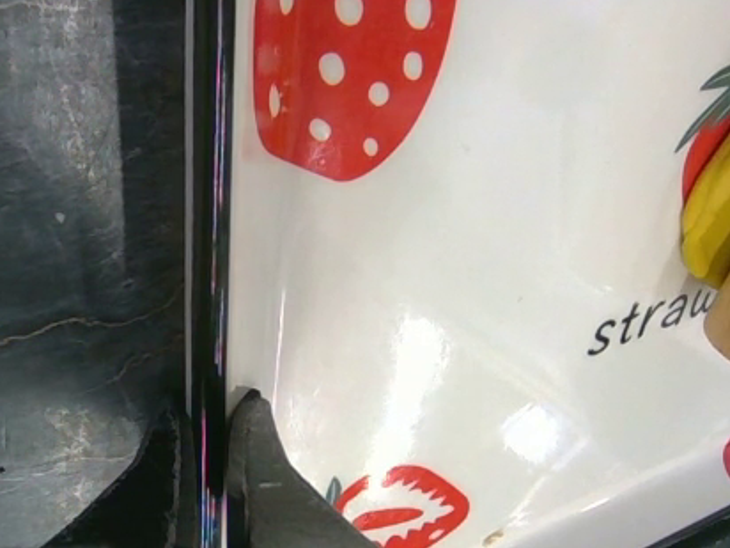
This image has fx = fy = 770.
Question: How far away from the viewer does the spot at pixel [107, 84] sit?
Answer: 107mm

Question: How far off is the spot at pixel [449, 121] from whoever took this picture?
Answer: 147mm

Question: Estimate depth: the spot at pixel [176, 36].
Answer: 110mm

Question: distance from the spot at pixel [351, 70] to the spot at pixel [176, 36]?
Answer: 30mm

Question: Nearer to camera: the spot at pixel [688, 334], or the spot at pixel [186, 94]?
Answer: the spot at pixel [186, 94]

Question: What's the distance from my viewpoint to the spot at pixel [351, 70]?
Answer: 127mm

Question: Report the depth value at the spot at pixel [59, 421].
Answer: 130mm

